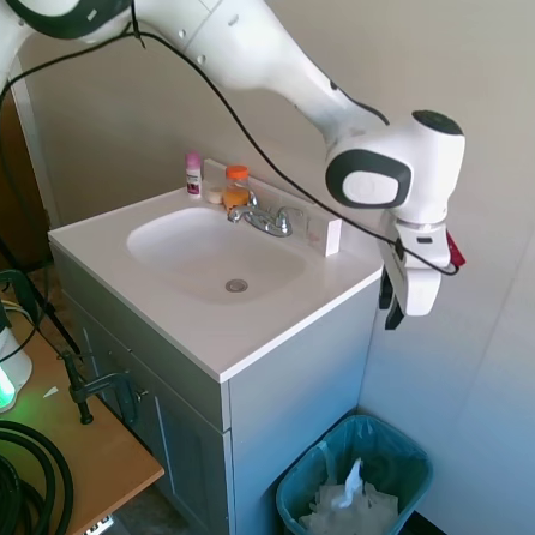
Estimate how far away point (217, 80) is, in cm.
54.2
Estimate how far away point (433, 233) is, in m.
0.64
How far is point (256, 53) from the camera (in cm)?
51.4
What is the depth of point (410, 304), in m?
0.65
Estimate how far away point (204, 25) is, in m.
0.48
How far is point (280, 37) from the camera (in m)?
0.53
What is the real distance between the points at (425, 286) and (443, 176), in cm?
14.4
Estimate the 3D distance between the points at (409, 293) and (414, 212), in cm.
10.8
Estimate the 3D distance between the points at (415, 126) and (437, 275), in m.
0.19
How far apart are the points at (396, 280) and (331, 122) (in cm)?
24.5
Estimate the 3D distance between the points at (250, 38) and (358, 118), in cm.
19.7
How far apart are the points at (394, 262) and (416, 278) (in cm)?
8.4
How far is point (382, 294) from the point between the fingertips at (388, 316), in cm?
3.8
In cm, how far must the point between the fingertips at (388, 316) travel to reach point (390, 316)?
4.9
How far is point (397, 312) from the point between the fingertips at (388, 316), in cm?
5.6
